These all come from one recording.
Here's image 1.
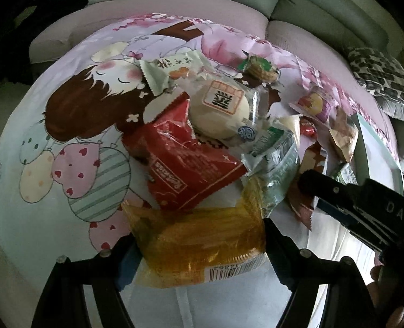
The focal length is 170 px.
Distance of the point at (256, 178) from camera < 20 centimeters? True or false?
True
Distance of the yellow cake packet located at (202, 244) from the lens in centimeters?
8 centimeters
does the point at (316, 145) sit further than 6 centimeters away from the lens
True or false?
True
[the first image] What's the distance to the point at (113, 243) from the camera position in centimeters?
11 centimeters
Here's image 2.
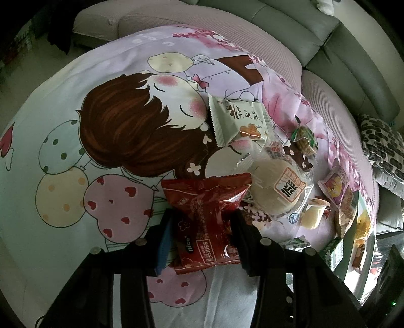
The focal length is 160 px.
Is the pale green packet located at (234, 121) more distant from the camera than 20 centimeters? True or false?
False
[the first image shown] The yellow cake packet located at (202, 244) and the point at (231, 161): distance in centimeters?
6 centimeters
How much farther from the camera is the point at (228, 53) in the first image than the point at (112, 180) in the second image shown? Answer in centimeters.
11 centimeters
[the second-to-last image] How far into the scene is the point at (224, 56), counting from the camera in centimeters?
23 centimeters
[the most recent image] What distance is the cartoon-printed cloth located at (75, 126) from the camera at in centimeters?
12 centimeters
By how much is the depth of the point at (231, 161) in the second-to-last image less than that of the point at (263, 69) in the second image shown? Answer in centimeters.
16 centimeters
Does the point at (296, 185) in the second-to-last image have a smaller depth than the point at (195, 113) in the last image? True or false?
True
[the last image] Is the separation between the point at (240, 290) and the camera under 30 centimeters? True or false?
True
